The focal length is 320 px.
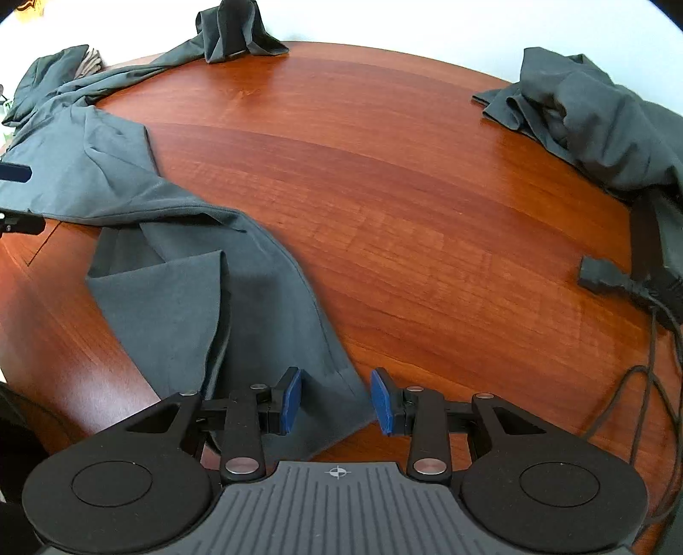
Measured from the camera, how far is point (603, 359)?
16.4cm

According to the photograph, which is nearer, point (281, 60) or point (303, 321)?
point (303, 321)

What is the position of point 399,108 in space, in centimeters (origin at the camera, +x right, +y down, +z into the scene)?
(6.2, -20.1, 28.9)

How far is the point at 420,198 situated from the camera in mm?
224

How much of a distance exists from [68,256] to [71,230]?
0.038m

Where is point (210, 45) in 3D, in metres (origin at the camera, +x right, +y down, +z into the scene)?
(-0.241, -0.471, 0.413)

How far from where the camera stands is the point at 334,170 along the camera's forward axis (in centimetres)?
23.8

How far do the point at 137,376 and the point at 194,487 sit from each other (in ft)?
0.501

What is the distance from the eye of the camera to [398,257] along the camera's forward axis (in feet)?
0.657

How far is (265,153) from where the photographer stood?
25.3 cm

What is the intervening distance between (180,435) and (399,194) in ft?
0.697

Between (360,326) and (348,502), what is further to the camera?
(360,326)

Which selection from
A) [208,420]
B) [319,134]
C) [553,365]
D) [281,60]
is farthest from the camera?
[281,60]

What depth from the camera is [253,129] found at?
0.275 metres

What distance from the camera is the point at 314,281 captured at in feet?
0.635

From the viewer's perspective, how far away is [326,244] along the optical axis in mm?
205

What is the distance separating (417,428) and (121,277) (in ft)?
0.663

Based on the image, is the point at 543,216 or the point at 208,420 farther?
the point at 543,216

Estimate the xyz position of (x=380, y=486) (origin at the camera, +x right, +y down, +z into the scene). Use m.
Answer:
(0.007, 0.034, 0.051)

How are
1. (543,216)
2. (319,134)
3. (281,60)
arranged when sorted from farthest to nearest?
1. (281,60)
2. (319,134)
3. (543,216)

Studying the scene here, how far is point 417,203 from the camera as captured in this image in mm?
221

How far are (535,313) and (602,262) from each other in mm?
81

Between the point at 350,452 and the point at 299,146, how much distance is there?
24.1 centimetres
